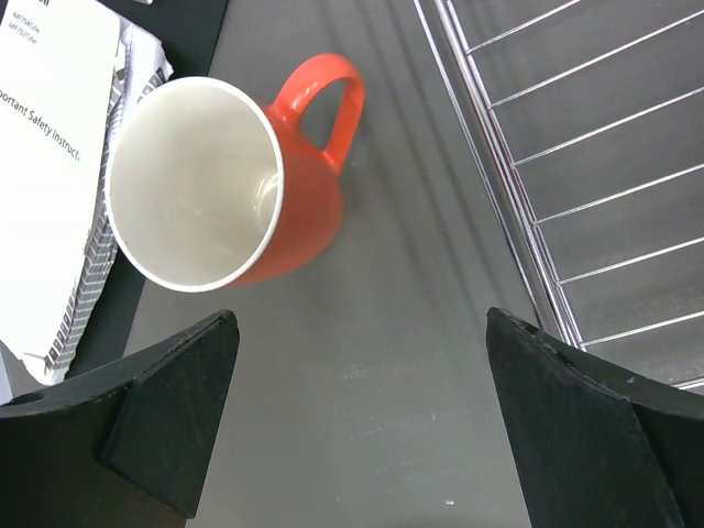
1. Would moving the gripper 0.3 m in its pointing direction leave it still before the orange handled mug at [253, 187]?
no
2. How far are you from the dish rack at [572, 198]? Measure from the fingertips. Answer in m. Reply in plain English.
Roughly 0.139 m.
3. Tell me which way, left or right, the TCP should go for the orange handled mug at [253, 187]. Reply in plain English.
Pretty sure it's left.
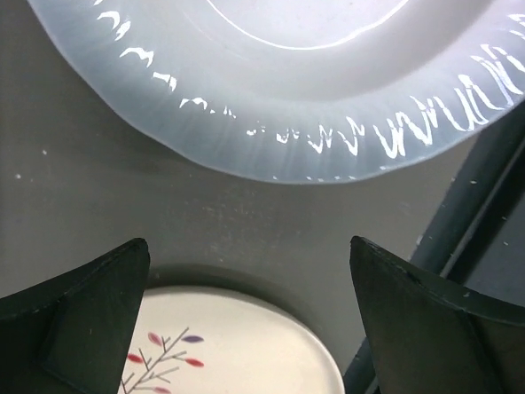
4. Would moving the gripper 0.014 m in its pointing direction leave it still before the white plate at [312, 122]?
yes
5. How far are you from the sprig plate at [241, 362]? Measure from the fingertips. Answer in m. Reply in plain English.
Roughly 0.117 m.
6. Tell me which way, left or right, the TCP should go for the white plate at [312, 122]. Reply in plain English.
Pretty sure it's right.
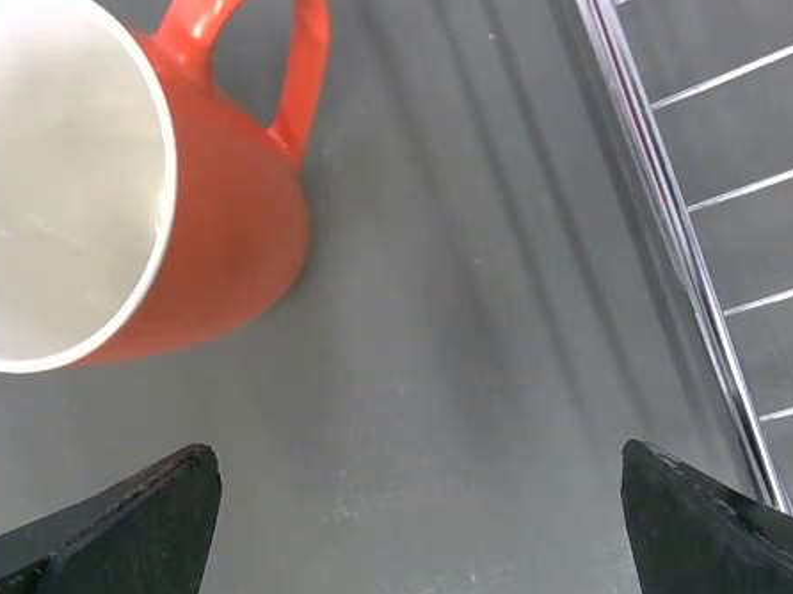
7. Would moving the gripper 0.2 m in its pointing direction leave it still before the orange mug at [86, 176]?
no
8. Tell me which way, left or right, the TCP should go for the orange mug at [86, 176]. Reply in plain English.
Pretty sure it's left.
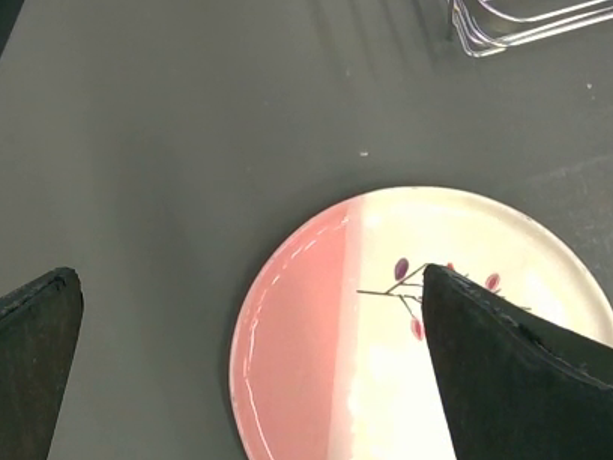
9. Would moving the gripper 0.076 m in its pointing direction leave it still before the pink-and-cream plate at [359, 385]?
no
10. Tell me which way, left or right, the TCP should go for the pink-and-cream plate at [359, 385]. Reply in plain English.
Pretty sure it's right.
